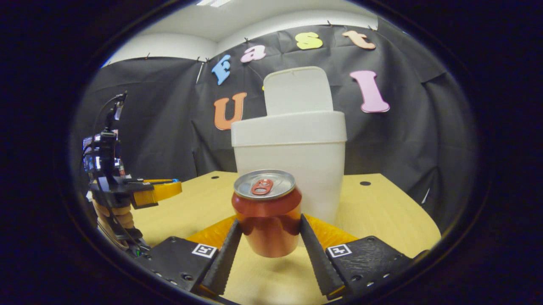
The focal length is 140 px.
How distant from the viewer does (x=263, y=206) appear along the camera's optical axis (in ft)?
0.32

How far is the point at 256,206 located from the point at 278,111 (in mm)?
353

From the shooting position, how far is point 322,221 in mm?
118

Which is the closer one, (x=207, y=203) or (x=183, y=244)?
(x=183, y=244)

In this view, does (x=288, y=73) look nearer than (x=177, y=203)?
Yes

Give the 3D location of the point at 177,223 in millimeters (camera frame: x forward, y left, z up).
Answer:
(303, 306, -243)

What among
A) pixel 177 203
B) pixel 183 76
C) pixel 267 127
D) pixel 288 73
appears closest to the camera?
pixel 267 127

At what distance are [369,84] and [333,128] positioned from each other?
679 millimetres

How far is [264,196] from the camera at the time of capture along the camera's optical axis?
97 millimetres

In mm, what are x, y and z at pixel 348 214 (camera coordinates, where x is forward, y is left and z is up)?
(325, -222, -193)

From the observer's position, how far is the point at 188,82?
92.3 centimetres

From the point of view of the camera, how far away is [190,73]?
0.91m

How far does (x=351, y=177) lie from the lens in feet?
2.06

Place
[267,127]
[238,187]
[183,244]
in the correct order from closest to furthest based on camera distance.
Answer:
[183,244] < [238,187] < [267,127]

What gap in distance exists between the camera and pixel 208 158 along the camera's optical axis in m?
1.07

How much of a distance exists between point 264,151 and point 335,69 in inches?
30.74

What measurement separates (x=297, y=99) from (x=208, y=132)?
2.994 ft

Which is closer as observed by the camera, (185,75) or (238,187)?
(238,187)

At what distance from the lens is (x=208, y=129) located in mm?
1028

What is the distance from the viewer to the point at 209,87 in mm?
1000

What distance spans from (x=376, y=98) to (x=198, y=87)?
1.43m

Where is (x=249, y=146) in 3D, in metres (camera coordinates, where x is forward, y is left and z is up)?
(0.219, 0.039, 0.020)

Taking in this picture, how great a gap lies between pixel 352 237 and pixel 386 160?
0.73 metres
